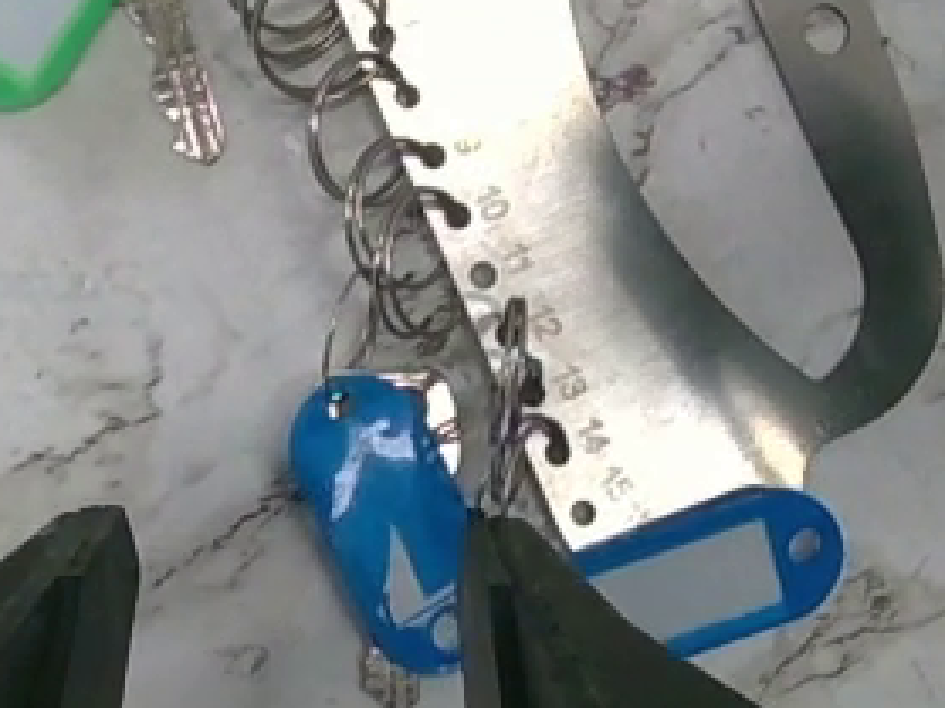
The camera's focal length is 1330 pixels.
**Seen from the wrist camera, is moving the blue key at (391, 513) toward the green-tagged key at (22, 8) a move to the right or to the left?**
left

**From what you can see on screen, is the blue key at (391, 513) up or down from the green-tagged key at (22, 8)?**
down

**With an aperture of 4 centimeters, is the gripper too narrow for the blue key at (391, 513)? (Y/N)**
N

